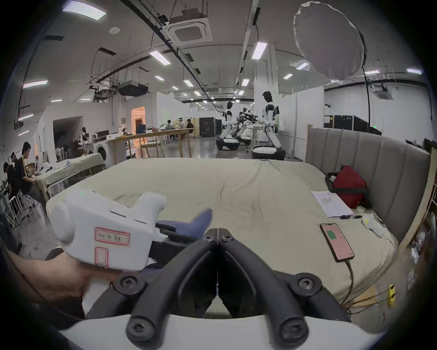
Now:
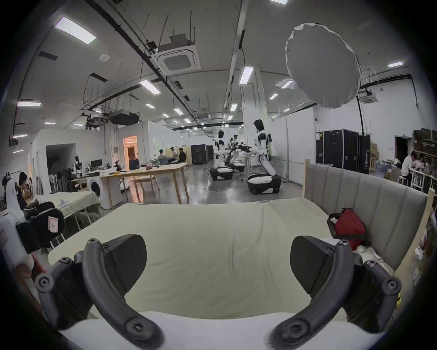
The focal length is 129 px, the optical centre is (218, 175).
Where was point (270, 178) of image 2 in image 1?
[274, 149]
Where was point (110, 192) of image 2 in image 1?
[115, 157]
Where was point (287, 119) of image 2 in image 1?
[297, 95]
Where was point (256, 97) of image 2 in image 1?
[268, 73]
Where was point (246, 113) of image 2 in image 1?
[257, 88]
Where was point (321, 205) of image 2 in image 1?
[321, 168]
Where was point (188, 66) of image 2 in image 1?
[200, 37]
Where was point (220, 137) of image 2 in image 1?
[228, 108]
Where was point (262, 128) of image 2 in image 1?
[270, 100]
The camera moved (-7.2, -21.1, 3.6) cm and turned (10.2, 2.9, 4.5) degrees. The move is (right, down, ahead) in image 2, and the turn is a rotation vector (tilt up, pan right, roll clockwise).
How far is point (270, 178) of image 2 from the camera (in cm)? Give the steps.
Match in image 1: (274, 149)
Lens distortion: small
With the camera's turn undone = (274, 149) rotated by (-10.2, -2.9, -4.5) degrees = (264, 169)
Parallax in y = 169 - 178 = -9 px, too small to triangulate
Depth ≈ 246.4 cm
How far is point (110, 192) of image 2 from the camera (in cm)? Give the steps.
Match in image 1: (115, 157)
Lens distortion: too large to triangulate
Depth ≈ 208.0 cm
